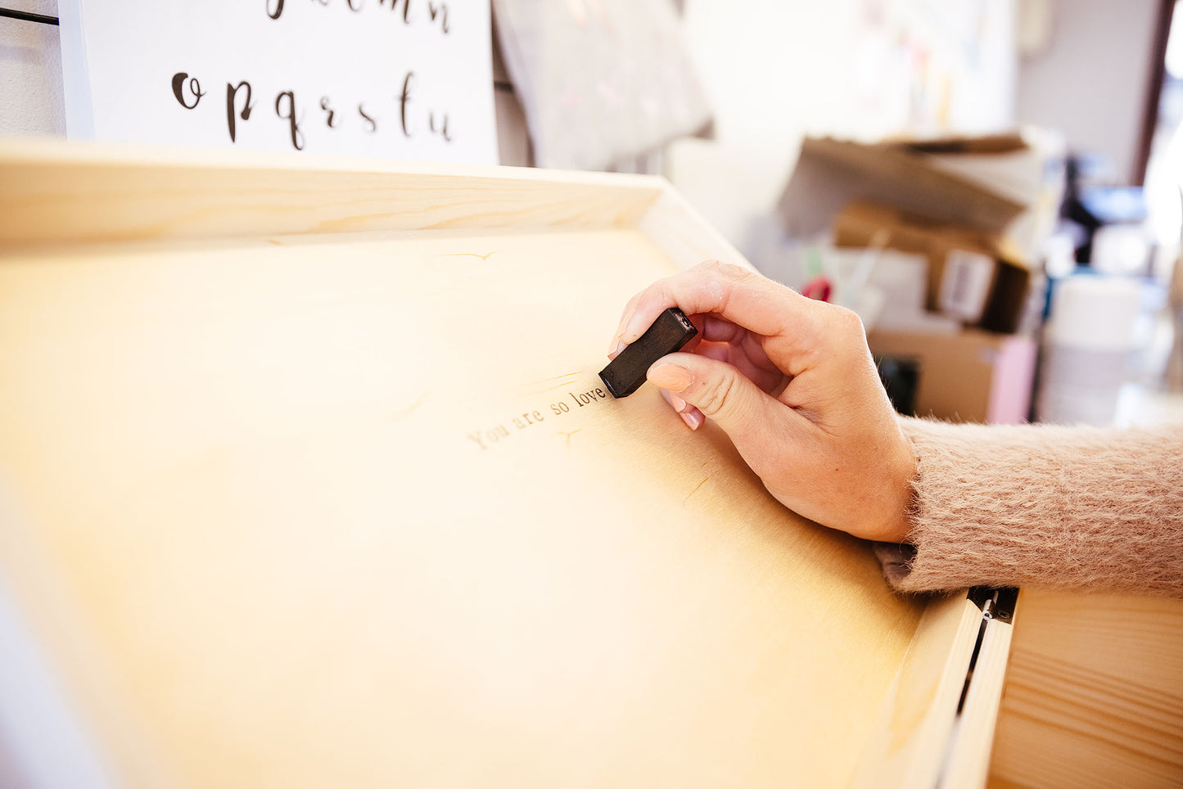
From where this photo was taken, how far away is the cardboard box @ 938,205 in mm?
Answer: 941
What's the depth of the point at 977,594 in this frame in mm?
Answer: 345
I need to know which of the point at 164,626 and the point at 553,569 is farther from the camera.
Answer: point at 553,569
how far is it the point at 553,569 to the cardboard box @ 938,205
In mm, please.
Answer: 862
Along the viewing direction, how far away is the point at 500,657 in mm?
Answer: 240
Work out how far the point at 977,594 is from the point at 500,657. In mm, please.
Answer: 231
